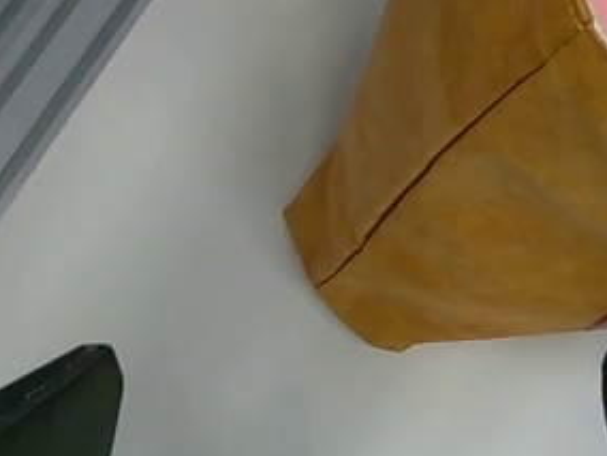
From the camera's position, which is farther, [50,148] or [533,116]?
[50,148]

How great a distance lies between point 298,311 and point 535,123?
26.7 cm

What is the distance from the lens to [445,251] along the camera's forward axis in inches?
13.21

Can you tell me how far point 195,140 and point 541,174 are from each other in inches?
11.06

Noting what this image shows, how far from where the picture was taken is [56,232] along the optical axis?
481mm

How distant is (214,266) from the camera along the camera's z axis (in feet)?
1.584

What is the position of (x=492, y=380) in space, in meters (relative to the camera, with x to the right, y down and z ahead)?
(0.112, 0.090, 0.486)

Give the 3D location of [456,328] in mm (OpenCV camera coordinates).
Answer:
(75, 49, 404)

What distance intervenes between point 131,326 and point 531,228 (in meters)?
0.258

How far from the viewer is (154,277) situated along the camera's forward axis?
47.8 cm

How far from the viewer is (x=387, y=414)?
475 millimetres

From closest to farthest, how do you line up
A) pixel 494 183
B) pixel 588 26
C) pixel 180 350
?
pixel 588 26 → pixel 494 183 → pixel 180 350

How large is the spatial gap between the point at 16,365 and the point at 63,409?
14.16 inches

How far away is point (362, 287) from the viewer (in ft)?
1.344

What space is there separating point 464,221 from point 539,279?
4.2 cm

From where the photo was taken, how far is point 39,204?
1.593 feet

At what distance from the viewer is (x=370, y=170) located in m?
0.349

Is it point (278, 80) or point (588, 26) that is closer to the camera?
point (588, 26)

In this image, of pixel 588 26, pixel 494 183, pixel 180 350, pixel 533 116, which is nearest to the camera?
pixel 588 26

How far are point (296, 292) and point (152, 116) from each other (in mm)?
134

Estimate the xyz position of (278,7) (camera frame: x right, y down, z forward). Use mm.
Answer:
(-15, -136, 522)

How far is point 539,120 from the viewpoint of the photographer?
0.767 ft

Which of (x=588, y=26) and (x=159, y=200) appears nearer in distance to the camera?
(x=588, y=26)
